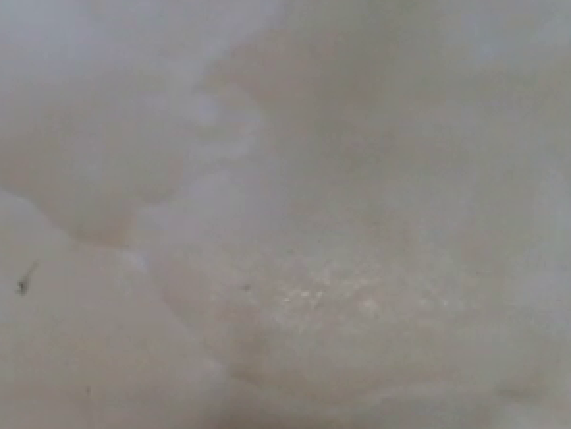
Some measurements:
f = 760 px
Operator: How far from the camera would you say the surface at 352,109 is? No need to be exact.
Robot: roughly 9 centimetres
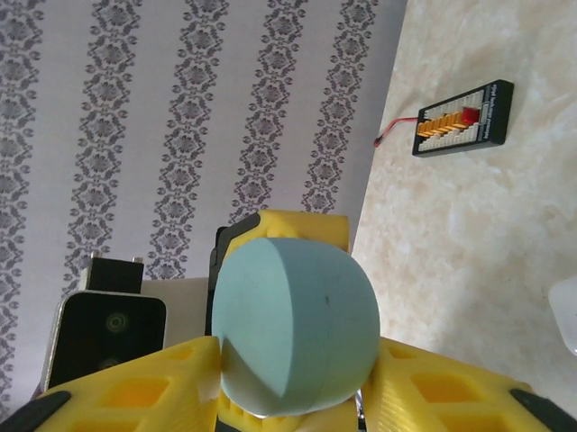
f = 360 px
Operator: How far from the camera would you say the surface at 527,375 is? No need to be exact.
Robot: roughly 31 centimetres
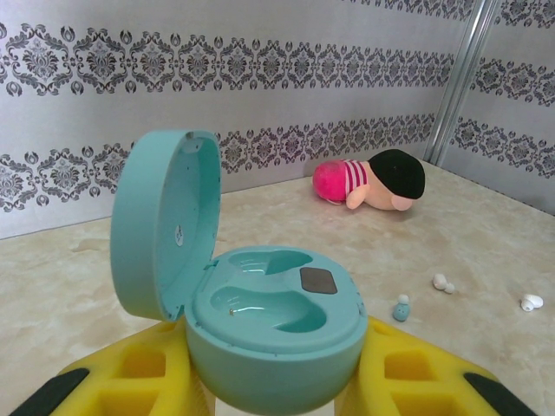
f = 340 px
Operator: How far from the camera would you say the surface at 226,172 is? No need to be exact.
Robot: roughly 56 centimetres
